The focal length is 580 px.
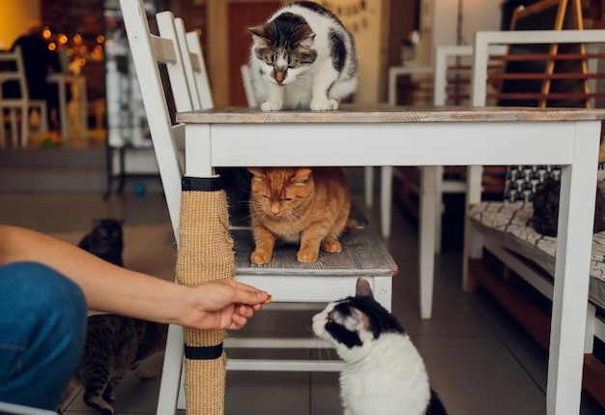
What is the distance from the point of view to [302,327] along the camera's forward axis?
6.39ft

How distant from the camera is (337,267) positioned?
1125 mm

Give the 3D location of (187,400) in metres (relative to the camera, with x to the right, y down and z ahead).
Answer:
(-0.21, 0.35, 1.06)

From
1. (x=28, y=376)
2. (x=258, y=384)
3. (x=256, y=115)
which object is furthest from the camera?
(x=258, y=384)

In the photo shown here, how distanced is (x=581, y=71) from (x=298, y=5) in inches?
47.5

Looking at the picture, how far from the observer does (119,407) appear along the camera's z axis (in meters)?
1.41

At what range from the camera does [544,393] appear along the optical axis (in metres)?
1.48

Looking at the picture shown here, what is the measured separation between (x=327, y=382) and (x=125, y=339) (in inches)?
21.1

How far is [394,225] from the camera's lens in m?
3.61

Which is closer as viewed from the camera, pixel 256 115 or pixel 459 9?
pixel 256 115

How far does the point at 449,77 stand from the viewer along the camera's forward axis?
11.9 ft

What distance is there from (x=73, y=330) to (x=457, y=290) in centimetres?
192

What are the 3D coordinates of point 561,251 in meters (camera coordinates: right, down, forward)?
(0.49, 0.08, 1.09)

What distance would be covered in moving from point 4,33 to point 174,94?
7.20 meters

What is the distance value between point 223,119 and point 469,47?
196cm

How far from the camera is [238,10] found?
813cm

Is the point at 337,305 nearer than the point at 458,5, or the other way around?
the point at 337,305

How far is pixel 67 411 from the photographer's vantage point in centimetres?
139

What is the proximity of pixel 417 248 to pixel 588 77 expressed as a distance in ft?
4.21

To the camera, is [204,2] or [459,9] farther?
[204,2]

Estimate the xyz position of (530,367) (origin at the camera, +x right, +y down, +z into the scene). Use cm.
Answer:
(64, 45, 164)

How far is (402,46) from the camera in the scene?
574 cm

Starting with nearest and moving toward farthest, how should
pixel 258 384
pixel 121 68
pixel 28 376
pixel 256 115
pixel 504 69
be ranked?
pixel 28 376 < pixel 256 115 < pixel 258 384 < pixel 504 69 < pixel 121 68
